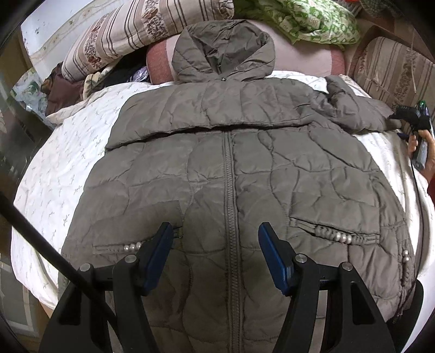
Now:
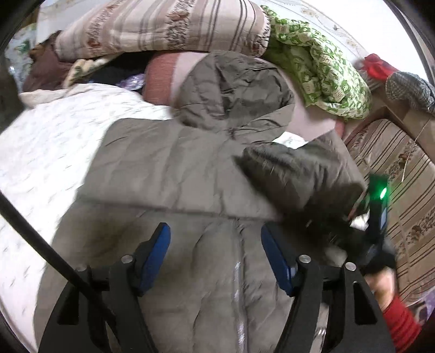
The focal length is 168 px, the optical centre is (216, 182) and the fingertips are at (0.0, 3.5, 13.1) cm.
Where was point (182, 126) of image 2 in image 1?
[178, 85]
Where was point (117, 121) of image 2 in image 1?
[128, 99]
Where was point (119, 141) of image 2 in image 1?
[130, 107]
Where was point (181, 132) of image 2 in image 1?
[177, 88]
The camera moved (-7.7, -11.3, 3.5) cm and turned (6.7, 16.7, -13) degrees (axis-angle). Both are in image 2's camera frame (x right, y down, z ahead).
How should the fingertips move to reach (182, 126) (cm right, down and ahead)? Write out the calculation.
Match in image 1: (178, 85)
Lens distortion: too large to triangulate
Depth ≈ 29.5 cm
Right of the camera ≈ -6.5 cm
Down from the camera ≈ -10.4 cm
From the fingertips = (right, down, depth) − fingertips = (-6.5, -10.4, 29.5) − (0.0, 3.5, 13.1) = (-6.5, -13.9, 16.4) cm
Between the fingers? no
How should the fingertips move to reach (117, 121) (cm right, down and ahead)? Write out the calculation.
Match in image 1: (128, 99)
Lens distortion: too large to triangulate
Depth ≈ 25.7 cm
Right of the camera ≈ -18.4 cm
Down from the camera ≈ -11.2 cm
From the fingertips = (right, down, depth) − fingertips = (-18.4, -11.2, 25.7) − (0.0, 3.5, 13.1) = (-18.4, -14.7, 12.6) cm
Between the fingers? no
